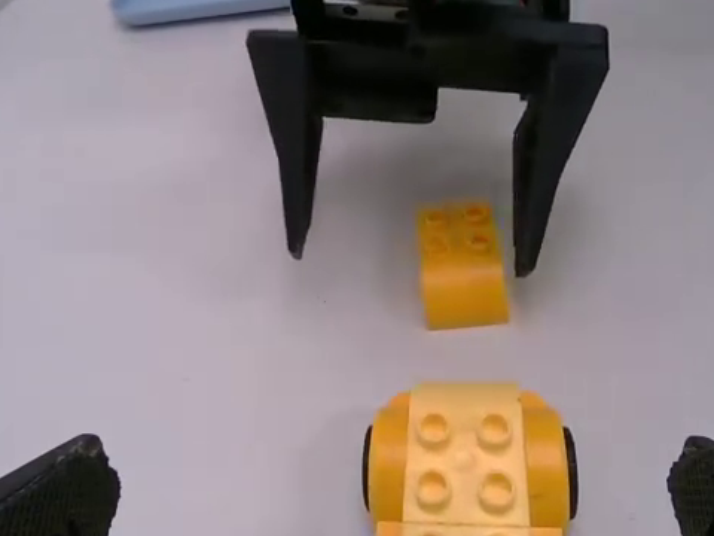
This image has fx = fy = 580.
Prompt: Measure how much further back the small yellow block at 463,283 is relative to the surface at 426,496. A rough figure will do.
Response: 7 centimeters.

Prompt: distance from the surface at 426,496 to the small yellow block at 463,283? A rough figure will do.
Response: 9 centimeters.

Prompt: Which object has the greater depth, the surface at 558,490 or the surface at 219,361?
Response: The surface at 219,361.

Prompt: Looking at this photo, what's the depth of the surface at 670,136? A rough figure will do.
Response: 28 centimeters.

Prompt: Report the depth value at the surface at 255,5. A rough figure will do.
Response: 44 centimeters.

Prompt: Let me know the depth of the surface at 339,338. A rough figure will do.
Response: 23 centimeters.

